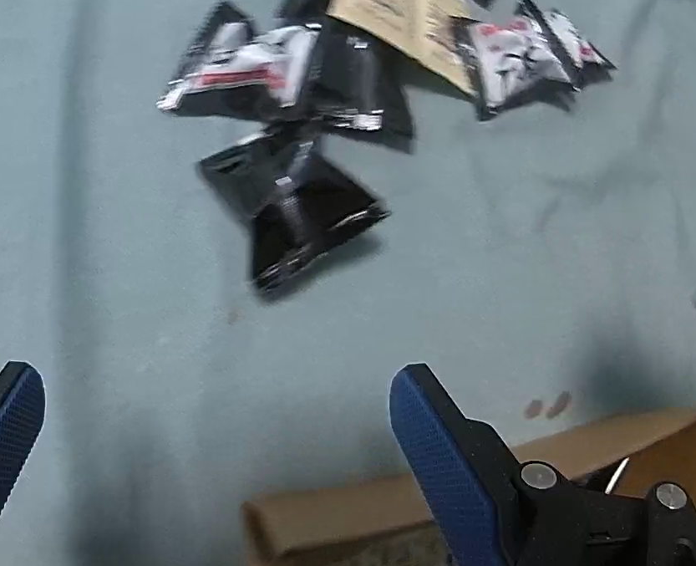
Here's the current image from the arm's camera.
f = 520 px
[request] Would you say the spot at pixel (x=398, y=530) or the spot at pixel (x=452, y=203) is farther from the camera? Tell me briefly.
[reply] The spot at pixel (x=452, y=203), by depth.
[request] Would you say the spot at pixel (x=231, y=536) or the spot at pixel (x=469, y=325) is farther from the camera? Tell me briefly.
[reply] The spot at pixel (x=469, y=325), by depth.
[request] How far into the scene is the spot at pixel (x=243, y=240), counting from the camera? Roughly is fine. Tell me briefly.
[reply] That's 20 cm.
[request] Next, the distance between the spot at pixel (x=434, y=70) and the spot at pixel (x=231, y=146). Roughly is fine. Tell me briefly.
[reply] roughly 10 cm
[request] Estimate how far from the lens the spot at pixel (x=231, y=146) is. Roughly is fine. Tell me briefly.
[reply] The camera is 21 cm from the spot at pixel (x=231, y=146).
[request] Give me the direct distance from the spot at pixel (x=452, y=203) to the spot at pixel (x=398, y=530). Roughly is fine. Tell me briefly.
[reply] Straight line: 15 cm.
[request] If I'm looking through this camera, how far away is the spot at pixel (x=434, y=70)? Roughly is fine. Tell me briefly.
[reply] The spot at pixel (x=434, y=70) sits about 23 cm away.
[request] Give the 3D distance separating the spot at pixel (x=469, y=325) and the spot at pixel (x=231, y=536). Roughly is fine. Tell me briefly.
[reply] I get 12 cm.
